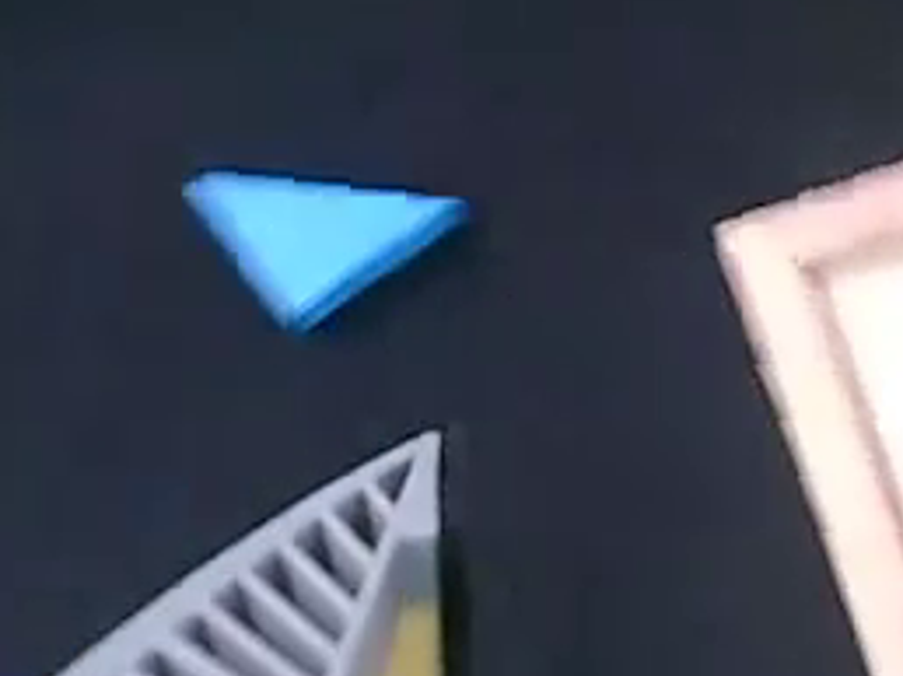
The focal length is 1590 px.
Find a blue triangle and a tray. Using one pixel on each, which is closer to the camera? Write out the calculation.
Blue triangle: at (320, 236), depth ≈ 27.2 cm
Tray: at (852, 464), depth ≈ 24.6 cm
Comparison: 24.6 < 27.2
Closer: tray
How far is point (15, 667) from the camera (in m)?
0.26
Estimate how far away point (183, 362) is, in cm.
27.7
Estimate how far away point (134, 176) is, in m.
0.29
